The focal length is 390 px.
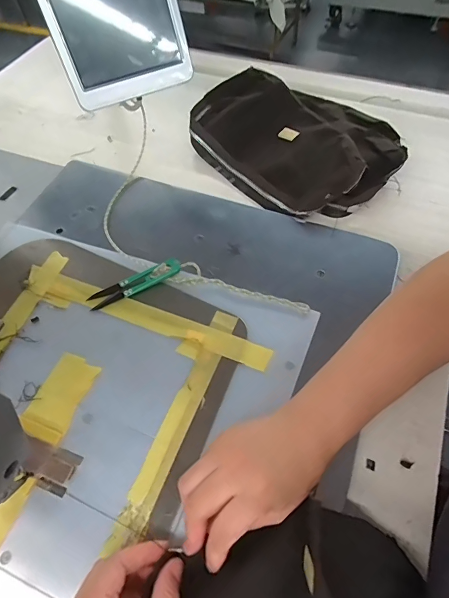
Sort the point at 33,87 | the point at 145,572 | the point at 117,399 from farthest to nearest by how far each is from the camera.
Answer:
the point at 33,87
the point at 117,399
the point at 145,572

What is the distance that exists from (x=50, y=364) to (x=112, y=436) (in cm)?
10.2

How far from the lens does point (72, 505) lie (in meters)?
0.32

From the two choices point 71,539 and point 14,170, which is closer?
point 71,539

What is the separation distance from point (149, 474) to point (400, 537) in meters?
0.21

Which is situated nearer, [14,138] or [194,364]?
[194,364]

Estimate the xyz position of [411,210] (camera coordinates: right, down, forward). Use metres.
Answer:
(0.237, -0.113, 0.490)

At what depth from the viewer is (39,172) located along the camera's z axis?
539 millimetres

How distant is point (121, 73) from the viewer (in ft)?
1.53

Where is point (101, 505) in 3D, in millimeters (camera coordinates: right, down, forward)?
(-101, 169, 317)

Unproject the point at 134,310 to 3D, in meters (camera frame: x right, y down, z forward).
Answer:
(-0.096, 0.012, 0.412)

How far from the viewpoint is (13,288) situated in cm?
43.0

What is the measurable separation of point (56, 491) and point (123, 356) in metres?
0.13

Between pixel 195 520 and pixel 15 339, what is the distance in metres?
0.26

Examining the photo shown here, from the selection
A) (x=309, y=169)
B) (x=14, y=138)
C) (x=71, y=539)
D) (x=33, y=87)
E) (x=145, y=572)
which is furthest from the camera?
(x=33, y=87)

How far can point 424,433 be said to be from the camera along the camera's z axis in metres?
0.35

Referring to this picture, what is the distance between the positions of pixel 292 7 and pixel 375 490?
2.58 metres

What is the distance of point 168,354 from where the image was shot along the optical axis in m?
0.38

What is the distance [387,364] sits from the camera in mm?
310

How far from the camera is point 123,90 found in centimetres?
47.3

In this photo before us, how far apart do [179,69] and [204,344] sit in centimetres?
34.6

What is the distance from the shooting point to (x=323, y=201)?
1.561 feet
